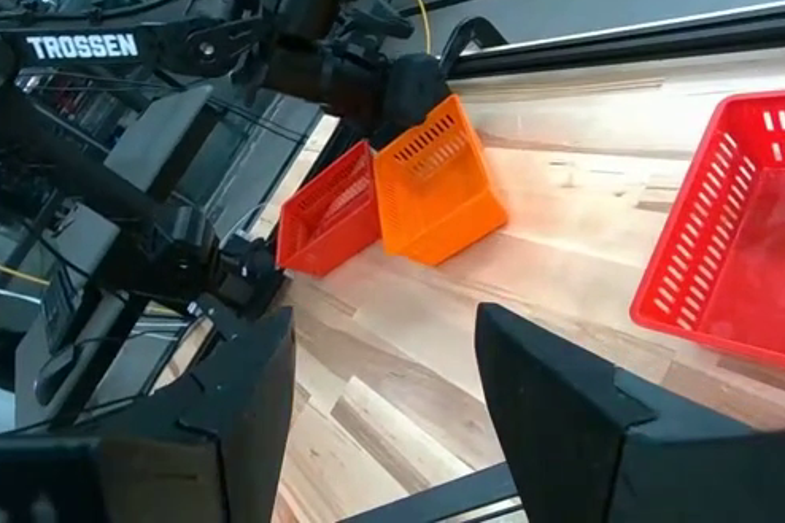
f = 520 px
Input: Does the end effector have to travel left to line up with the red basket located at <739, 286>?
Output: nope
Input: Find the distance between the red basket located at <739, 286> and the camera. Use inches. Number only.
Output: 11.9
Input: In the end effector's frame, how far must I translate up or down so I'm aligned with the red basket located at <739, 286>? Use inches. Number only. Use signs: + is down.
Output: 3.1
